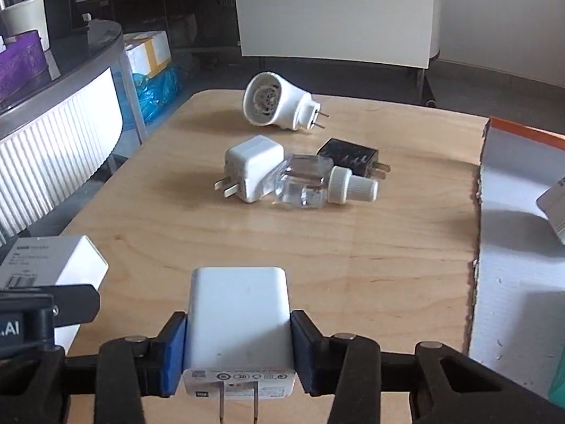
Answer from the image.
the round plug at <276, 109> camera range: 36.2 cm
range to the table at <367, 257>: 25.3 cm
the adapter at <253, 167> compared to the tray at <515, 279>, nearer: The tray
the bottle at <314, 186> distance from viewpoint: 28.0 cm
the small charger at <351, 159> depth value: 30.6 cm
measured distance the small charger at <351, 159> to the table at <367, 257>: 9.1 cm
